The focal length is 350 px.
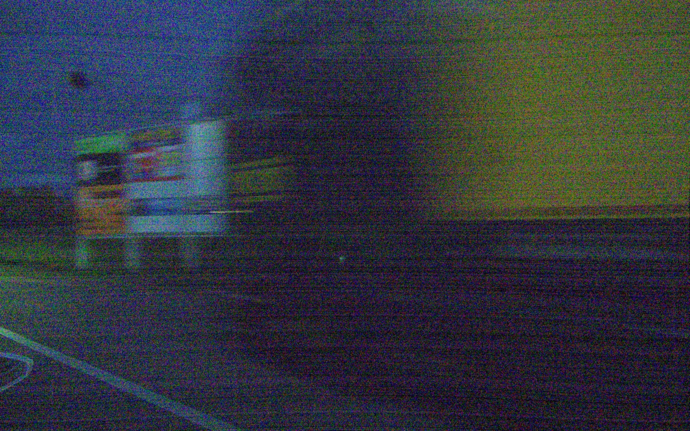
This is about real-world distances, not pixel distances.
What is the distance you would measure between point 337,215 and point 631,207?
1.98 metres

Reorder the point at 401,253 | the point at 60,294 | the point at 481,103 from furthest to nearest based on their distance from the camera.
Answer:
the point at 60,294, the point at 401,253, the point at 481,103

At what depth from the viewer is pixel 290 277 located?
4192 millimetres

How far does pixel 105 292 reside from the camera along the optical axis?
775 centimetres

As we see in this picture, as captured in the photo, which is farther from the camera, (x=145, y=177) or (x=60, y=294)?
(x=145, y=177)

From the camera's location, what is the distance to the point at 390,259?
9.14 feet

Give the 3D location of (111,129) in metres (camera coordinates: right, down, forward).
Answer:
(-6.78, -2.58, 10.25)

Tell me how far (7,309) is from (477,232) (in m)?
8.21

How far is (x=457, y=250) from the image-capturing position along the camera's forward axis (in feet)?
8.07

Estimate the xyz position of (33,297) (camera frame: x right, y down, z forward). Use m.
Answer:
(-6.45, 1.50, 7.29)

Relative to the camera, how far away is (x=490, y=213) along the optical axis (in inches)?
88.6

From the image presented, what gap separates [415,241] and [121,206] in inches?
399

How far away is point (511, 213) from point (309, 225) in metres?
1.71

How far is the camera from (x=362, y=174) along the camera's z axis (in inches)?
114

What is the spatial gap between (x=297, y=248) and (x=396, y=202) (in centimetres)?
115

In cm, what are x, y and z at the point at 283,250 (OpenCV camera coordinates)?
(-61, 27, 349)

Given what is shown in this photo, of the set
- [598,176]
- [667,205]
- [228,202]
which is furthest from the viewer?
[228,202]

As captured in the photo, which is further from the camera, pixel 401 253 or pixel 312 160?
pixel 312 160

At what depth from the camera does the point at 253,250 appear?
3662 millimetres

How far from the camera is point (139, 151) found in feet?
31.9

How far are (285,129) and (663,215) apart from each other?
9.44ft

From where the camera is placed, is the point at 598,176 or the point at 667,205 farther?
the point at 598,176

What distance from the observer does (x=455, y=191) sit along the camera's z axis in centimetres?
247
